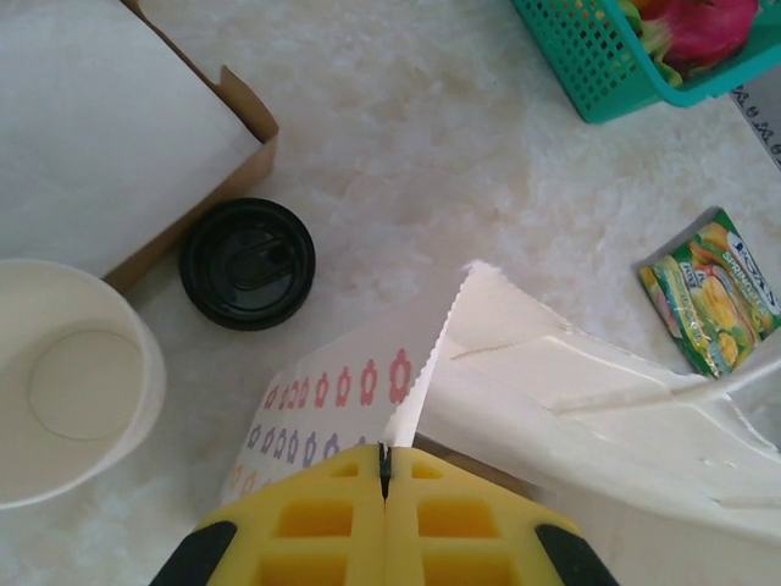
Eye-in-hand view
**Question:** open gripper how much for the black lid?
**Answer:** The black lid: about 8.9 centimeters.

**Question:** If you measured from the camera, would the juice packet or the black lid be closer?
**Answer:** It's the black lid.

